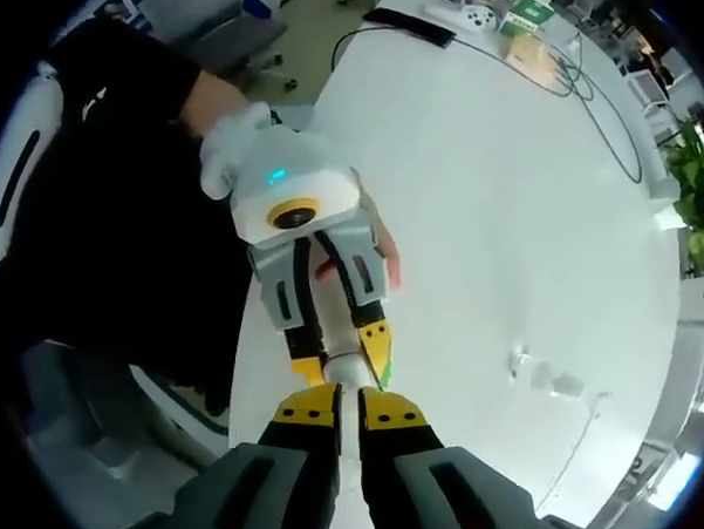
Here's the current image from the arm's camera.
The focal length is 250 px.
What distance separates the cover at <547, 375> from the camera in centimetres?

22.9

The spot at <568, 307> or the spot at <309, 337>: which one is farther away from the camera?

spot at <568, 307>

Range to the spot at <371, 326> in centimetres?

16.1

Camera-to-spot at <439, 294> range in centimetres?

24.1

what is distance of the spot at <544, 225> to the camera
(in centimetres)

25.1

